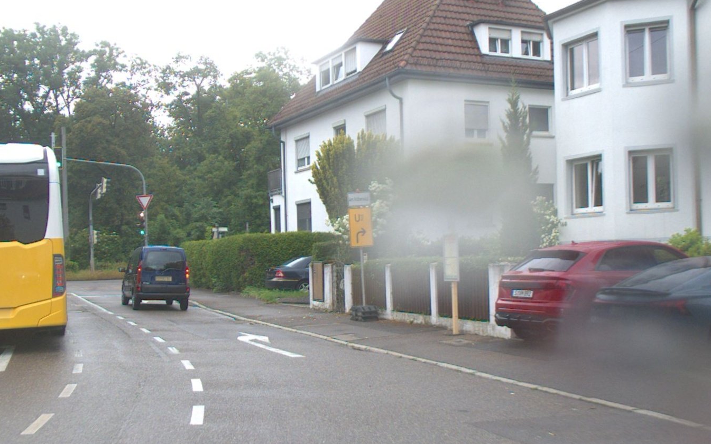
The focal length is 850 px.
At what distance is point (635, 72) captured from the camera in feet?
86.8

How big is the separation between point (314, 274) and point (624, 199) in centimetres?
880

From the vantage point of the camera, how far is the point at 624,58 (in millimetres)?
21869

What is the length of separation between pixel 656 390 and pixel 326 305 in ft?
48.1

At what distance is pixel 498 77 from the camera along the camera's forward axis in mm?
31940

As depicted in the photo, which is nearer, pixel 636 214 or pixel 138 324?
pixel 138 324

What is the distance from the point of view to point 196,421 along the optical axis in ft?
26.8

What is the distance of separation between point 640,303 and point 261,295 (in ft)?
64.1

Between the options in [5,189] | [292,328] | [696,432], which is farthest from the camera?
[292,328]

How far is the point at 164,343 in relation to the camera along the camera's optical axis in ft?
50.8

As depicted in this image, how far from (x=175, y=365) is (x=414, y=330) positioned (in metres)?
6.40

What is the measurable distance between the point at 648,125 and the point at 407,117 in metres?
10.9

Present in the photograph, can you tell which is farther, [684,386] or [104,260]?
[104,260]

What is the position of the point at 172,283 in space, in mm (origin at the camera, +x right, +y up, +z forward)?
(-5325, -1707, 24832)

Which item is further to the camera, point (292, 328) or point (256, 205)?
point (256, 205)

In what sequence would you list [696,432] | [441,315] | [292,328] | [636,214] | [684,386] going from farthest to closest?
[636,214]
[292,328]
[441,315]
[684,386]
[696,432]

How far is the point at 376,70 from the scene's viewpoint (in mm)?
33145

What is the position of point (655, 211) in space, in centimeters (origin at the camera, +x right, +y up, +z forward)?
(757, 26, 2152)

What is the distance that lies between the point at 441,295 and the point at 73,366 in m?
8.05

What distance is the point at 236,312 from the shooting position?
953 inches

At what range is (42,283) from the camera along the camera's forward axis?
46.0ft

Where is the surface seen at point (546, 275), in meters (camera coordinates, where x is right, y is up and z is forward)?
(3.01, -0.80, 13.39)

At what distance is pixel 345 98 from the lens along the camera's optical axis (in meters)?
34.3
